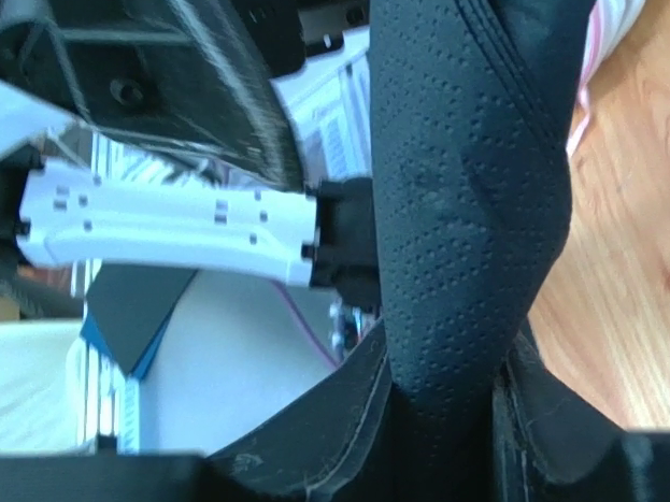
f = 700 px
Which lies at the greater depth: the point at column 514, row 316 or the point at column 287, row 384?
The point at column 287, row 384
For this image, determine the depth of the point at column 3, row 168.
About 48.9 cm
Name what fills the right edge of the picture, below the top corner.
A wood-look surface
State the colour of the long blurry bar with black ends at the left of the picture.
The bar is white.
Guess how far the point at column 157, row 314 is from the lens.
About 89.1 cm
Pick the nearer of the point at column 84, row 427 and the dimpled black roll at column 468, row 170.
The dimpled black roll at column 468, row 170
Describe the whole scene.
A dark, dimpled piece of soft material stands out in the foreground, with black gripper parts around it. Behind it are a blurry white bar with black ends, a pale grey surface and some clutter on the left. A light brown wood-look surface is on the right, with a bit of striped fabric near the top.
